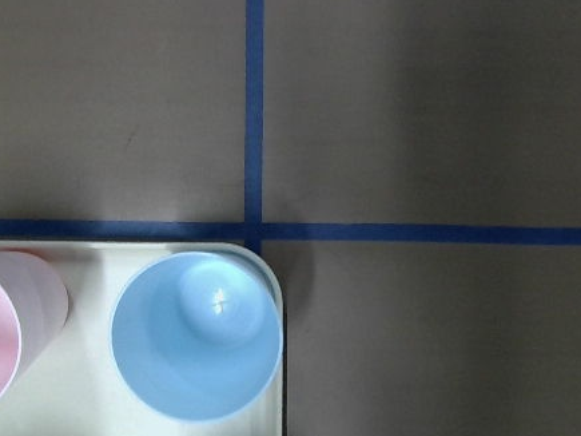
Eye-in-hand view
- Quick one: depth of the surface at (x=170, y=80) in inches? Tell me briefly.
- 13.6in or so.
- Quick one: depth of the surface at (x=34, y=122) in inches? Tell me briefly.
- 13.7in or so.
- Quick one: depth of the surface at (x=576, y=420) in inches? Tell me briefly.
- 13.8in or so.
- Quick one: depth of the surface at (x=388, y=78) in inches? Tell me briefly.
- 13.5in or so.
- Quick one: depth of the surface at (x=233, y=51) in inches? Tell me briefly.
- 13.5in or so.
